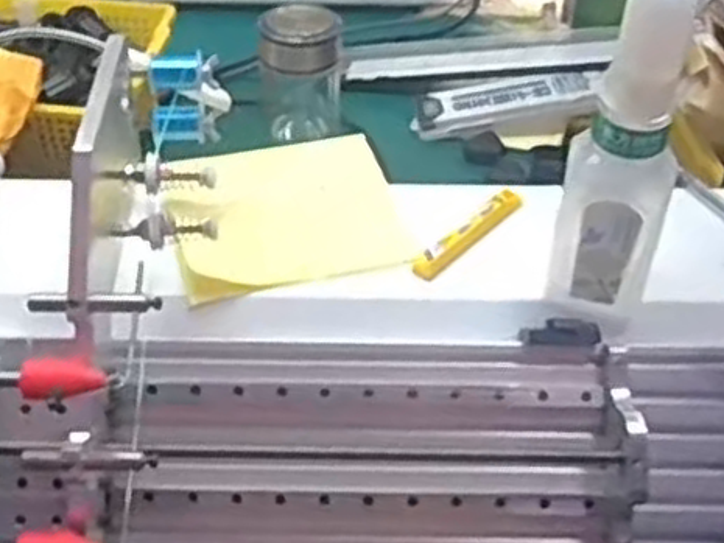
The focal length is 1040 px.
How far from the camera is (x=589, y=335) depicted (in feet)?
2.022

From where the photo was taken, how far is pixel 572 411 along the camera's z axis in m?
0.616

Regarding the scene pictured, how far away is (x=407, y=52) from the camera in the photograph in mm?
1119

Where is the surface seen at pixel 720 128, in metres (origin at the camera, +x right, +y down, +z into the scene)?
(0.276, -0.113, 0.817)

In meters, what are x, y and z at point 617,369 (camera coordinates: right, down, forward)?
(0.144, 0.054, 0.613)

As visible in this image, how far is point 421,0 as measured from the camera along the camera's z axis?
1.198 meters

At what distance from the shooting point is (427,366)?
0.616m

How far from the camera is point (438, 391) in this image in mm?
614

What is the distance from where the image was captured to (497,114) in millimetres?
999

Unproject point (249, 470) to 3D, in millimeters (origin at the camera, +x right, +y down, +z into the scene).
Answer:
(-65, 111, 604)

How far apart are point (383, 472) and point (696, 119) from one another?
15.96 inches

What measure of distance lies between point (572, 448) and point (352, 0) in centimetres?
73.5

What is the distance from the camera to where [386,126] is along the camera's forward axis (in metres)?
1.008

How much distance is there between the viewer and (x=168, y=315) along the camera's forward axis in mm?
633

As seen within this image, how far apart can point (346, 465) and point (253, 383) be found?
0.071 m

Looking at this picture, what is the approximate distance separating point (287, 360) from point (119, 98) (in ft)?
0.610

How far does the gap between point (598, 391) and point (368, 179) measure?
0.206m
